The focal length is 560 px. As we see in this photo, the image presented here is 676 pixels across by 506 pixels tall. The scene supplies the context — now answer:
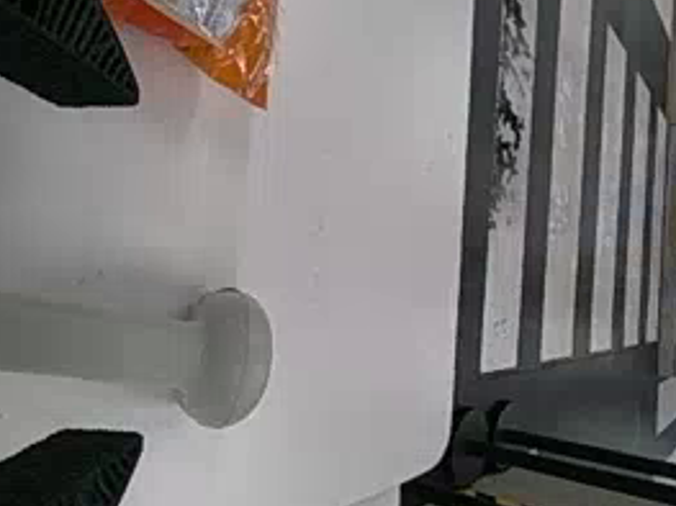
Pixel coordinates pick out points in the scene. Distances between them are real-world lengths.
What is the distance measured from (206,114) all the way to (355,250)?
161 mm

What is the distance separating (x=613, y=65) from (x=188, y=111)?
4282mm

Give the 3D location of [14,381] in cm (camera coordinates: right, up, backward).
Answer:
(-14.1, -5.6, -24.3)

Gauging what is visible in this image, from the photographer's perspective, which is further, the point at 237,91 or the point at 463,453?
the point at 463,453

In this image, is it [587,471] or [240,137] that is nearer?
[240,137]

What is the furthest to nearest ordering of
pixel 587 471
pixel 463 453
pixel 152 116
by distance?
pixel 463 453, pixel 587 471, pixel 152 116

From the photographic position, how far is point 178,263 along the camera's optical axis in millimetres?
309

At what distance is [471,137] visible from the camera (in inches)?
87.80

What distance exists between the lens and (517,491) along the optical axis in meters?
2.244

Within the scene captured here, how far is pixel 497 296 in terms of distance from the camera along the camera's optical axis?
246.4 centimetres

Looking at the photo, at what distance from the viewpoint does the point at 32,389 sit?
0.816ft

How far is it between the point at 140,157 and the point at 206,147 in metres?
0.044

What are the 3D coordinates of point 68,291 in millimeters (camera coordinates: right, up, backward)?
(-126, -18, -261)

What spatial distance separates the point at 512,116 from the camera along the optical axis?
2545 mm

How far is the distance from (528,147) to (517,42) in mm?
485

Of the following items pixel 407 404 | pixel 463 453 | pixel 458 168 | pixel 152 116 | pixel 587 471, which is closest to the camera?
pixel 152 116

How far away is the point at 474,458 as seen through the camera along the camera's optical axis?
7.298 ft

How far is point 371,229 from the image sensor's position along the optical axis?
44.8 cm

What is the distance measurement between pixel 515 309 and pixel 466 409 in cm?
62.5

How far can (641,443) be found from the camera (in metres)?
5.004

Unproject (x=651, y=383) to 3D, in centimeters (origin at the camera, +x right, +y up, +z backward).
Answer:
(302.9, -126.9, -528.4)

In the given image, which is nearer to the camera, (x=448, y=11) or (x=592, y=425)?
(x=448, y=11)

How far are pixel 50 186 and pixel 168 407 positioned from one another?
0.131 metres
